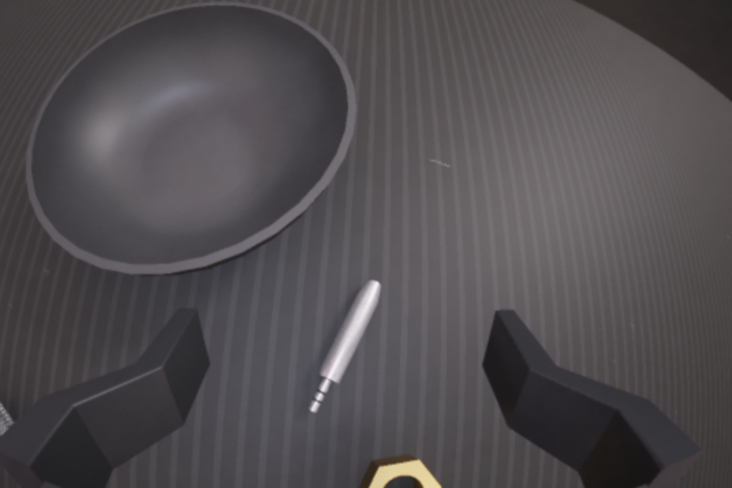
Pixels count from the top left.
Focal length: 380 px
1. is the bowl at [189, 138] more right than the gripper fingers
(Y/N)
N
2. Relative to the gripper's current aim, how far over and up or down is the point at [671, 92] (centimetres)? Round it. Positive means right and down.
(35, -12)
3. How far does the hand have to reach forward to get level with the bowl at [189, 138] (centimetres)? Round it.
8
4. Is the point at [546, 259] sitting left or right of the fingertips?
right
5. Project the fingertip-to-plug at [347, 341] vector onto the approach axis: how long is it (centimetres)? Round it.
2
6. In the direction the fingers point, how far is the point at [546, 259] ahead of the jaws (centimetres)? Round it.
7
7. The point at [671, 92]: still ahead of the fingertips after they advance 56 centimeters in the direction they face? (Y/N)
N
